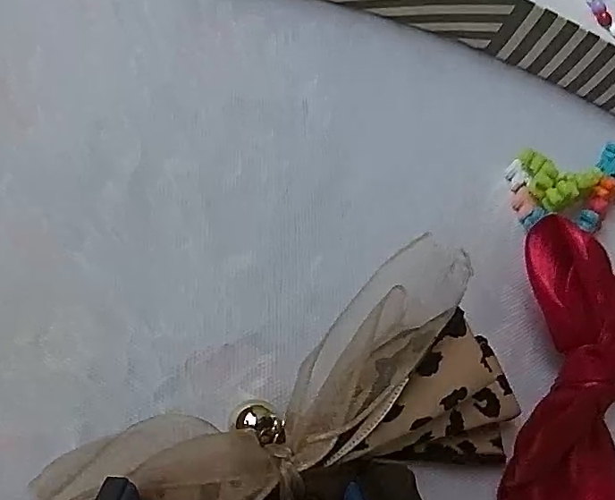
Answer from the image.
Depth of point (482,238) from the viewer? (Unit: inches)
Its depth is about 7in.
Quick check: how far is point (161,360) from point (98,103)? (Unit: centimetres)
It comes to 9cm.
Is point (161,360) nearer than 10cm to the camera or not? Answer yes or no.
no
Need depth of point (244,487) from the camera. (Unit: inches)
It's about 4in away.
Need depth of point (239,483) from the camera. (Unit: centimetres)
About 11cm.
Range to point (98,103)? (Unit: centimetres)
17cm from the camera.
